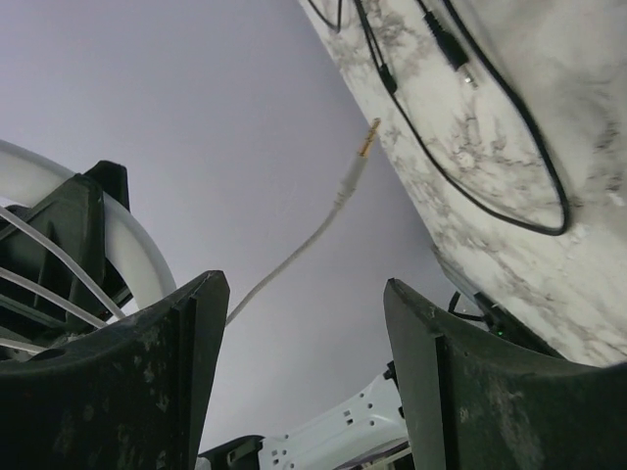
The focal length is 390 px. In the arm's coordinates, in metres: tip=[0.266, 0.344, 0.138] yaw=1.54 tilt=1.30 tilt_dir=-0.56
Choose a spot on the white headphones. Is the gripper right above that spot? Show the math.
White headphones: pixel (29, 176)
Where the gripper would land: (605, 126)
Error right in the picture ≈ -0.100 m
Error up in the picture ≈ -0.049 m
Picture right, in the arm's axes = (cos(yaw), sin(yaw)) = (cos(1.54), sin(1.54)) = (0.031, 1.000)
Picture up, in the arm's axes = (-sin(yaw), cos(yaw)) = (-1.000, 0.031)
Move = error right * picture right + error up * picture up = -0.100 * (0.031, 1.000) + (-0.049) * (-1.000, 0.031) = (0.046, -0.102) m
Goal = tip + move = (0.266, 0.344) + (0.046, -0.102) = (0.312, 0.242) m
Distance to move = sqrt(0.046^2 + (-0.102)^2) = 0.112 m
Lined up (within 0.02 m)? 0.112 >= 0.02, so no
